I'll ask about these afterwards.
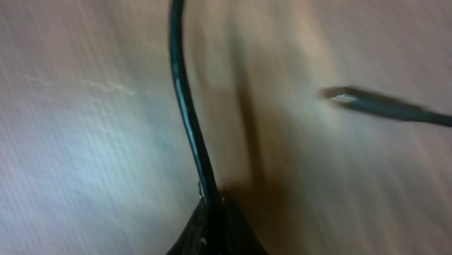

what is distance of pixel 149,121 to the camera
98 mm
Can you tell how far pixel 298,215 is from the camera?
96 mm
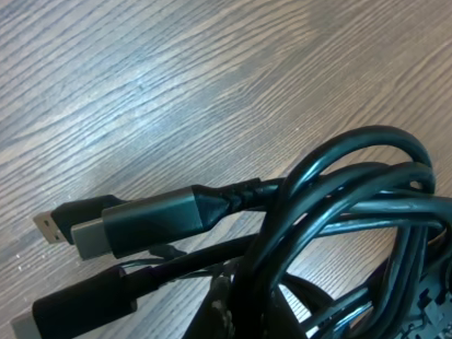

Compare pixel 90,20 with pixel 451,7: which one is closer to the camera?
Pixel 90,20
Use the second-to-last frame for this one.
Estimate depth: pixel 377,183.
93 mm
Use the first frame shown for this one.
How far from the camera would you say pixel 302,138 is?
94 mm
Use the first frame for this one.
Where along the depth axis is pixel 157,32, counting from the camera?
96 mm
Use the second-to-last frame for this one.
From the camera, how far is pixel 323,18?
91 mm
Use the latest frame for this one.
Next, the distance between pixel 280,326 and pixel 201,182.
290 mm
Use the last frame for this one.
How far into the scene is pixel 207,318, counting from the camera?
70 mm
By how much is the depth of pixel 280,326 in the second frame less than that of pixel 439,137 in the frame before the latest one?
23 mm
